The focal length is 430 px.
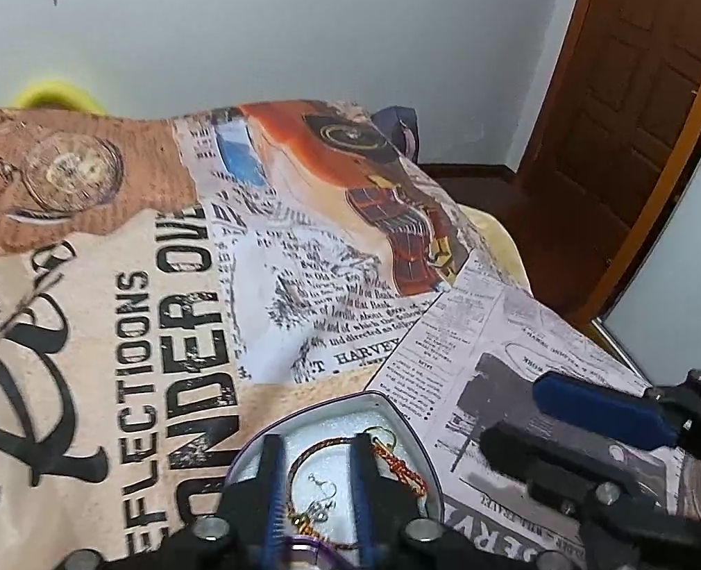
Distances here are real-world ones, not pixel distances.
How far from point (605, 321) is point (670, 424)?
1290 mm

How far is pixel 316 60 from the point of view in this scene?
1319mm

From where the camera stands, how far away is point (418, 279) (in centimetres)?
38.1

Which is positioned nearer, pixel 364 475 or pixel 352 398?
pixel 364 475

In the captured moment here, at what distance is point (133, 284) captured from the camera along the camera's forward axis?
0.263 m

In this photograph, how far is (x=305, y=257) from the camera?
333 mm

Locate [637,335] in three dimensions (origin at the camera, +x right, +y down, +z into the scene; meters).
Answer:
(0.874, 0.122, 1.079)

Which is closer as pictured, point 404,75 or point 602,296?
point 602,296

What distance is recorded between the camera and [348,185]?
0.561 meters

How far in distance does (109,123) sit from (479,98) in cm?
164.8

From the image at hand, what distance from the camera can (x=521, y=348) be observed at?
0.983 feet

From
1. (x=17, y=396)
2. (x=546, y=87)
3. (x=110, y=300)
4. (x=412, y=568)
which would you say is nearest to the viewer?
(x=412, y=568)

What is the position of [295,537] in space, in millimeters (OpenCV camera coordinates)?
(-22, 104, 154)

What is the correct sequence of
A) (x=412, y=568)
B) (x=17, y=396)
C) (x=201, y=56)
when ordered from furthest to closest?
(x=201, y=56), (x=17, y=396), (x=412, y=568)

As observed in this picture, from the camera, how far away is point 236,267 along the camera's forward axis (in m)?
0.301

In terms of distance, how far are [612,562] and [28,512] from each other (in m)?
0.228

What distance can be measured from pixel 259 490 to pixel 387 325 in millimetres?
229

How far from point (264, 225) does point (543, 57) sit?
6.711 ft

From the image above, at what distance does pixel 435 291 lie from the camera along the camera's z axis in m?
0.366

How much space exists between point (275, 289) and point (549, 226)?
1.971 metres

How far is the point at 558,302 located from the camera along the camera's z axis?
4.842ft

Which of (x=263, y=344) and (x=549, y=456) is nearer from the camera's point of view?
(x=549, y=456)

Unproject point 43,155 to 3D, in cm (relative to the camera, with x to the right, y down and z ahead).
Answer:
(-35.6, -16.8, 39.5)
